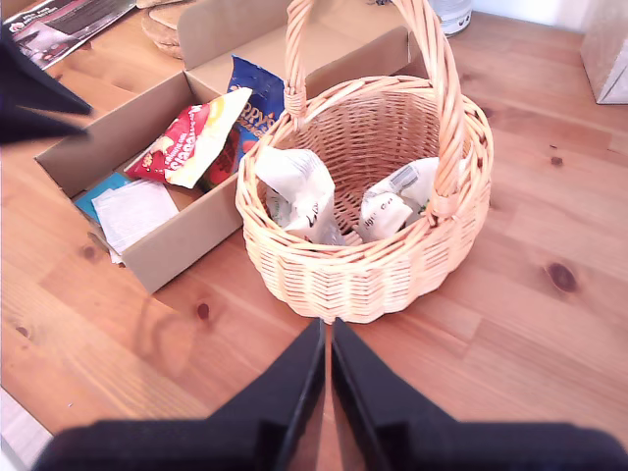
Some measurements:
Input: Estimate the real-world distance between the surface at (40, 349) and the surface at (467, 192).
Output: 40.5 centimeters.
Input: Would you say the surface at (467, 192) is behind the surface at (221, 456), depth-wise, from the camera's view?
Output: Yes.
Input: depth of the surface at (516, 172)
Output: 48.2 centimeters.
Input: Estimate how far from the lens the surface at (188, 18) is.
Output: 53.7 centimeters.
